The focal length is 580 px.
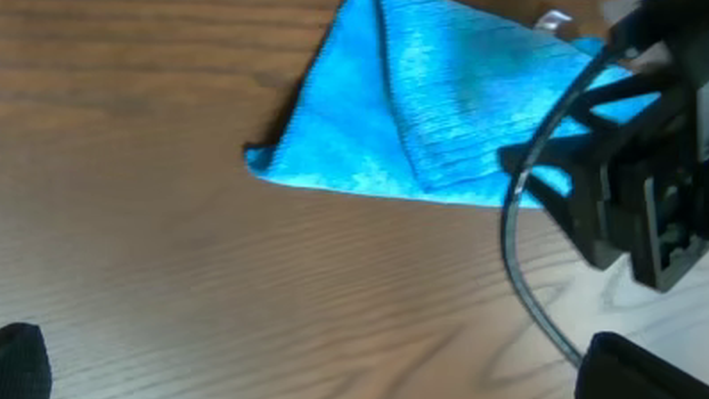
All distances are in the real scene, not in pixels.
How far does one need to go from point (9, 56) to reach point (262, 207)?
0.149 metres

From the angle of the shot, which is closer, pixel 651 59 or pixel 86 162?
pixel 651 59

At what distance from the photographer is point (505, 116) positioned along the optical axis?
1.314 ft

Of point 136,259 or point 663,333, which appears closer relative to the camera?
point 136,259

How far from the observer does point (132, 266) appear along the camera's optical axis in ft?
0.955

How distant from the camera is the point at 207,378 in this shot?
320 millimetres

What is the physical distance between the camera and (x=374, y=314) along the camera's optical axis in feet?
1.235

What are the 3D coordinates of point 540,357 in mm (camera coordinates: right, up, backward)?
(141, -119, -465)

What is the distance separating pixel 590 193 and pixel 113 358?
0.242m

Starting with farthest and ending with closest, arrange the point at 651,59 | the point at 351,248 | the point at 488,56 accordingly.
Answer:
the point at 488,56 > the point at 351,248 > the point at 651,59

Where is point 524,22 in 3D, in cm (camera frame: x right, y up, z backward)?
(12.2, 12.9, -41.9)

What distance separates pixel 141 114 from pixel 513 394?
0.338 meters

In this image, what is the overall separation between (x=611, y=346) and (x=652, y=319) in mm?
504

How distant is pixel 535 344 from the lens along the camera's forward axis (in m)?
0.461

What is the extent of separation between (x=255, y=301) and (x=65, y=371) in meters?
0.103

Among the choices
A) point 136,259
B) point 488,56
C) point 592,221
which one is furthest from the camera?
point 488,56

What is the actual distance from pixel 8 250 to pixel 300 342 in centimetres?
16.8

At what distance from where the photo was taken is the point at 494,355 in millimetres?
438

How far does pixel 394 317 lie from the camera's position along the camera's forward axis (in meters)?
0.385

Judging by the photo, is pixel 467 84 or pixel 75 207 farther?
pixel 467 84

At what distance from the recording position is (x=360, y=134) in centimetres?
34.2

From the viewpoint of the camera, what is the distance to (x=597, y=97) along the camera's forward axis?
0.316m

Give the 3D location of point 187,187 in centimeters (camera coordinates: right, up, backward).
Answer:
(-8.9, 0.6, -30.2)
